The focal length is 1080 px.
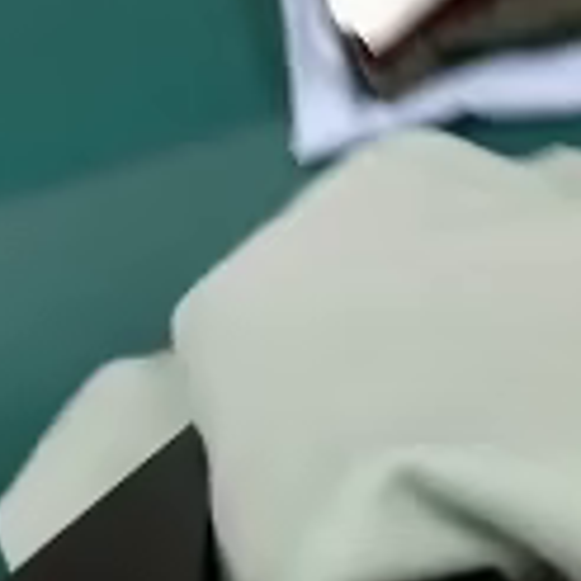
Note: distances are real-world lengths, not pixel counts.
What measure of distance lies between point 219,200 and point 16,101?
174 mm

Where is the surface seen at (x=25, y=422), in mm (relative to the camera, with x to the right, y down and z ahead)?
(-150, 76, 607)

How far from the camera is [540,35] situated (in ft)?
2.083

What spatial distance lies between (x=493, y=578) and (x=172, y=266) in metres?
0.538

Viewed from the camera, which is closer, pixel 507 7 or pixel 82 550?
pixel 82 550

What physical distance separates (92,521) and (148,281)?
52.0 centimetres

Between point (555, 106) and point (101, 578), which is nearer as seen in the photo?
point (101, 578)

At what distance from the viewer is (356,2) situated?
63.8cm

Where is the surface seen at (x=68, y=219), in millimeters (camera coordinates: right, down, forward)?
(-139, -44, 669)

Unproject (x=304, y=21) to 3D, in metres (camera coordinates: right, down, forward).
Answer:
(0.009, -0.173, 0.695)

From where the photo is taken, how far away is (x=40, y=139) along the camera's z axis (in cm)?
70.2

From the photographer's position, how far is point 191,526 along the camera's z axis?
127 mm

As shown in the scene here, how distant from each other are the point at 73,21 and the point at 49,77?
49 millimetres

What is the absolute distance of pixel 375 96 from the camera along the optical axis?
66.0cm

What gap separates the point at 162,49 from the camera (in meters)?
0.713

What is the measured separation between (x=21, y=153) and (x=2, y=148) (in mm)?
16

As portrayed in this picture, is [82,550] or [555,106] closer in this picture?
[82,550]

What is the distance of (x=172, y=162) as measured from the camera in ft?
2.207

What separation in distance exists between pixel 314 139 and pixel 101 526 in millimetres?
548

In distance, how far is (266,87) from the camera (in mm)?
683

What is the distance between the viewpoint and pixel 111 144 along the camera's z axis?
0.689m
